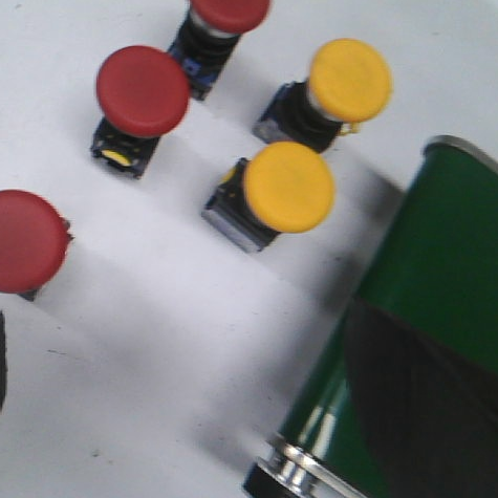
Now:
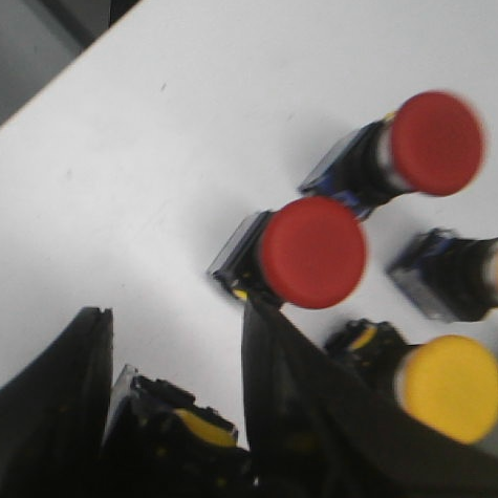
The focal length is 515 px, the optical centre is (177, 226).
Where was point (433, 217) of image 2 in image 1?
[287, 79]
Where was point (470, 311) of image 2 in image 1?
[317, 140]
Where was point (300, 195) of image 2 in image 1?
hidden
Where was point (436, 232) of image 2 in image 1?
[284, 86]
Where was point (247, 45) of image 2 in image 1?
out of view
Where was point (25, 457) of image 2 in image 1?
on the gripper
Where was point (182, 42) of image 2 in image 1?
out of view
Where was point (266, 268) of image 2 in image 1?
[109, 107]
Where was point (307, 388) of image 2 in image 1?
on the gripper
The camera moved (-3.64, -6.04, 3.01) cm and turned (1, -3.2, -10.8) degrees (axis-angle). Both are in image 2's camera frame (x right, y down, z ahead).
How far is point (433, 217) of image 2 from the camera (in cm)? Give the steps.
Same point in image 1: (287, 79)
Lens distortion: small
With the camera's turn undone = (287, 79) rotated by (-1, 3.2, 10.8) degrees = (342, 113)
Parallax in y = 113 - 217 = -104 px
Pixels from centre = 113 - 226 = -113 px
Depth = (focal length * move down - pixels from centre * move ahead) / parallax = (515 * (-6.04) - (-113) * 3.01) / (-104) = (-3110.6 - (-340.13)) / (-104) = -2770.47 / (-104) = 26.6 cm
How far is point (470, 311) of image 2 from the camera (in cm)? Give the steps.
Same point in image 1: (317, 140)
Lens distortion: small
With the camera's turn undone = (317, 140) rotated by (-1, 3.2, 10.8) degrees = (361, 179)
Parallax in y = 179 - 311 = -132 px
Pixels from centre = 179 - 226 = -47 px
Depth = (focal length * move down - pixels from centre * move ahead) / parallax = (515 * (-6.04) - (-47) * 3.01) / (-132) = (-3110.6 - (-141.47)) / (-132) = -2969.13 / (-132) = 22.5 cm
